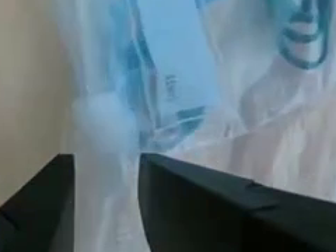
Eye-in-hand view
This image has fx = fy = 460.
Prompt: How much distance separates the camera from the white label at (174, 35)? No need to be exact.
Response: 15cm

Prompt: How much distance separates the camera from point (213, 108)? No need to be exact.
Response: 16cm

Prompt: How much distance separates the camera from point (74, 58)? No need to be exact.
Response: 12cm

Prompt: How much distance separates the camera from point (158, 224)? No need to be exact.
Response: 10cm

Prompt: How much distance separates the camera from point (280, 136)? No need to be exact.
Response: 20cm

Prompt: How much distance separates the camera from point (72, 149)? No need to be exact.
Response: 13cm

